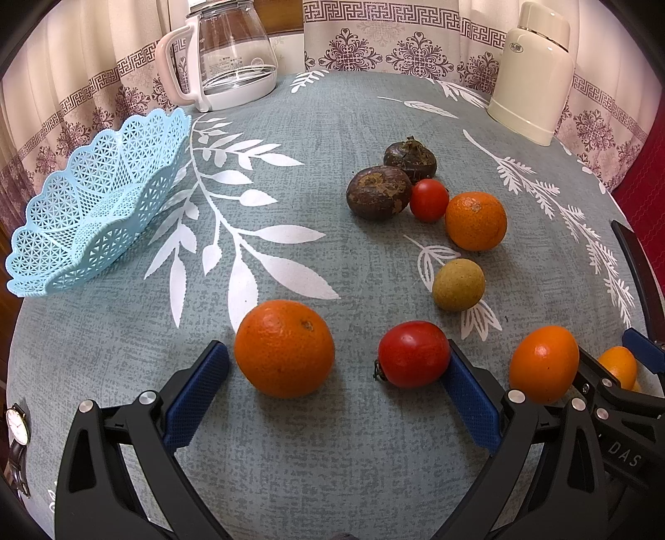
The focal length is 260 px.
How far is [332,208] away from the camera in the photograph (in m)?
0.164

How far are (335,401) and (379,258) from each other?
79mm

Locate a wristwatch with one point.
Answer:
[17, 428]

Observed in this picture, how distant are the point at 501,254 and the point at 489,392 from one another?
0.348 ft

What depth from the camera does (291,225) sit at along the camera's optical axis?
15.6 cm

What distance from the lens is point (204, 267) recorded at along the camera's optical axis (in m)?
0.139

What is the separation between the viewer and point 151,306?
0.407ft

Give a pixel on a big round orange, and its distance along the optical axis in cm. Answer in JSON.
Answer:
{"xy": [285, 348], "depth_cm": 8.3}

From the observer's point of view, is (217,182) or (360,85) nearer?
(217,182)

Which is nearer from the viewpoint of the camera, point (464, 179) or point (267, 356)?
point (267, 356)

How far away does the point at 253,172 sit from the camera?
0.628 ft

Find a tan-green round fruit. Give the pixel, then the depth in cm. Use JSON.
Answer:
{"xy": [458, 285], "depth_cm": 10.8}

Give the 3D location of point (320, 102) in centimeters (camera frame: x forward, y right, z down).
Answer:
(28.2, -1.3, -22.2)

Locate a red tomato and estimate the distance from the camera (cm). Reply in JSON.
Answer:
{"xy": [414, 354], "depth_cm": 8.7}

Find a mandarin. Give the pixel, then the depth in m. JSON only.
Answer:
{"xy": [476, 221], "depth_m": 0.122}

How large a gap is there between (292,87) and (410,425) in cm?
45.0

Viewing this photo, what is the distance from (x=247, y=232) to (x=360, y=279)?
7.6cm

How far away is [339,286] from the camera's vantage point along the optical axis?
0.428 ft

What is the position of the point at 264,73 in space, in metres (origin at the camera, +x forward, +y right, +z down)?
(0.314, -0.107, -0.323)

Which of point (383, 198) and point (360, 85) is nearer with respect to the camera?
point (383, 198)

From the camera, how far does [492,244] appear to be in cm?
12.6

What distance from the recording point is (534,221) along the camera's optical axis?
0.157 metres

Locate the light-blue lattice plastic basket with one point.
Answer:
(92, 208)
